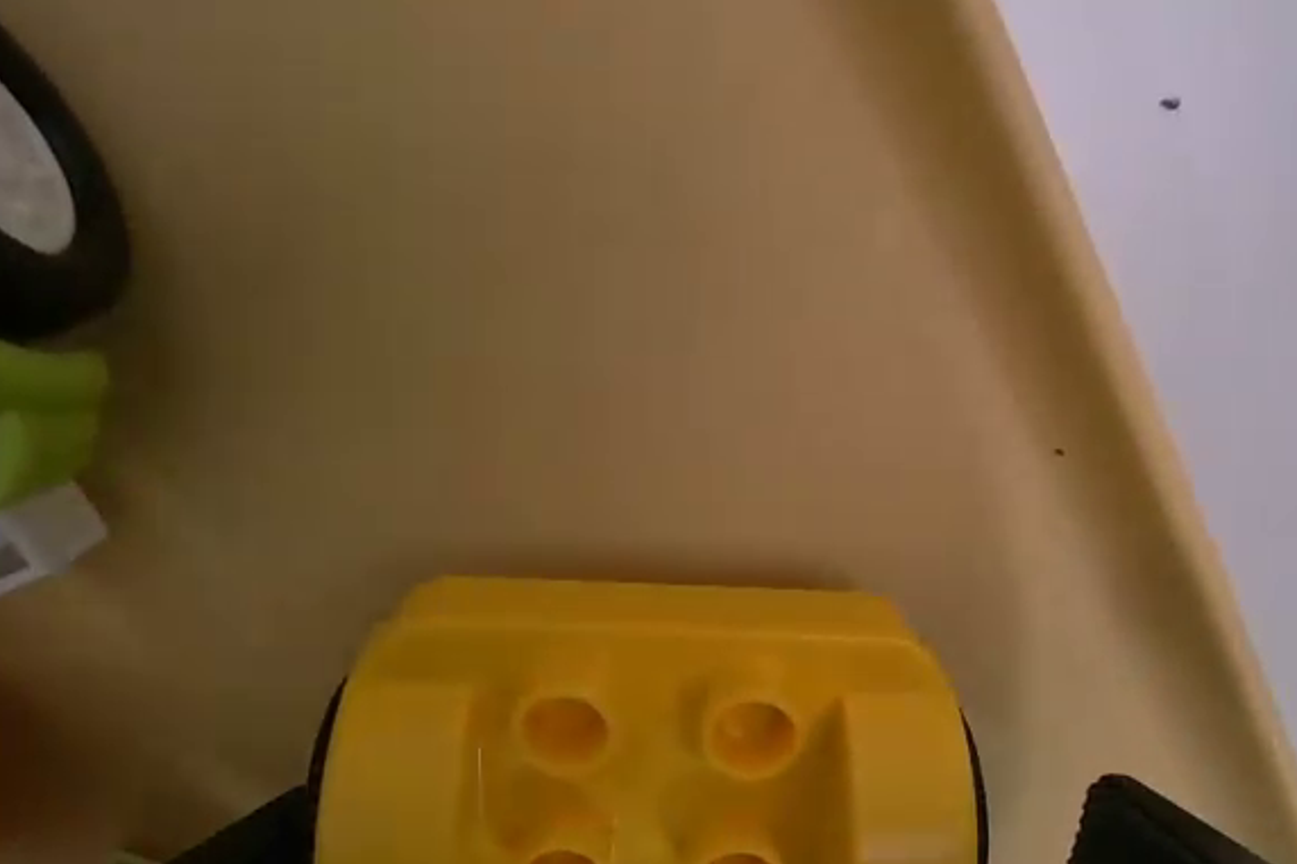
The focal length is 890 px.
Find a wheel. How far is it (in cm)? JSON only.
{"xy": [12, 184], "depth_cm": 6.5}
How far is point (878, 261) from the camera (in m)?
0.086
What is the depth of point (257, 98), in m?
0.078
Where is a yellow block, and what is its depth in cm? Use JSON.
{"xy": [654, 808], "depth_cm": 8.2}
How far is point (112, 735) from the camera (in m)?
0.101
